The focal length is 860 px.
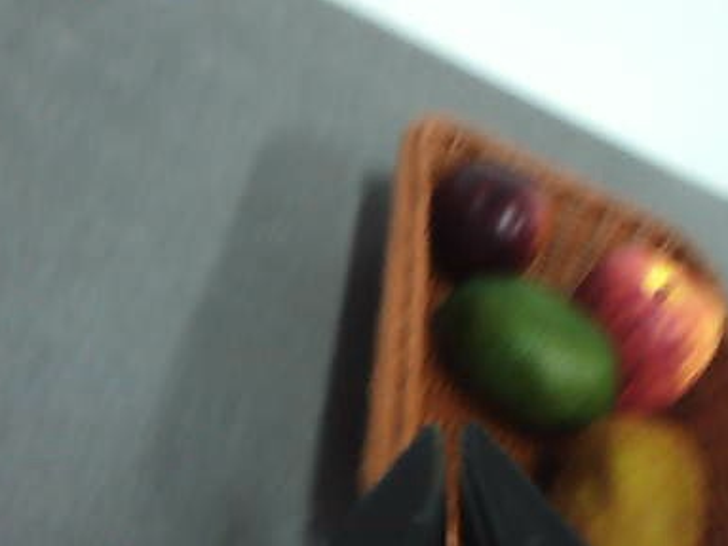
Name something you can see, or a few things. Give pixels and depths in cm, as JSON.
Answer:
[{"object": "green fruit", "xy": [527, 352], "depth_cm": 34.3}, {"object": "red-yellow apple", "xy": [652, 324], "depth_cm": 37.4}, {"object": "dark purple fruit", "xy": [487, 219], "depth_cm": 40.7}, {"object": "yellowish fruit", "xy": [633, 501], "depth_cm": 29.3}, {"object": "wicker basket", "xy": [402, 356], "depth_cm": 29.1}]

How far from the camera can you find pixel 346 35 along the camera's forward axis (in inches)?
26.29

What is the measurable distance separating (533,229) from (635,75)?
1.259 feet

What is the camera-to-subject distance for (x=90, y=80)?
45.7cm

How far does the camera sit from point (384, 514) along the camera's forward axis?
96 mm

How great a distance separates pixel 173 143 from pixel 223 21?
174 millimetres

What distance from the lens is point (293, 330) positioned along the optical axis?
0.376 m

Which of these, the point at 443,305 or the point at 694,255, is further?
the point at 694,255

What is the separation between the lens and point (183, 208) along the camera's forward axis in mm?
409

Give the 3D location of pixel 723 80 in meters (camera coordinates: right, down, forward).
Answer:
(0.314, -0.168, 0.725)

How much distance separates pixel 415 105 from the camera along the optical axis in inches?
24.63

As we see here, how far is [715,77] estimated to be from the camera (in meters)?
0.724

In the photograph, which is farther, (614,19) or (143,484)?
(614,19)

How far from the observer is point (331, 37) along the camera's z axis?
653 millimetres

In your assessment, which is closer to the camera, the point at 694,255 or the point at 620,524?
the point at 620,524

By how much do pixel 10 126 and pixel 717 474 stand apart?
34.8 cm

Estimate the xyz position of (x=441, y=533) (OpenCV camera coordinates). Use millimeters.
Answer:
(10, 33, 109)

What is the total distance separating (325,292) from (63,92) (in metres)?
0.164
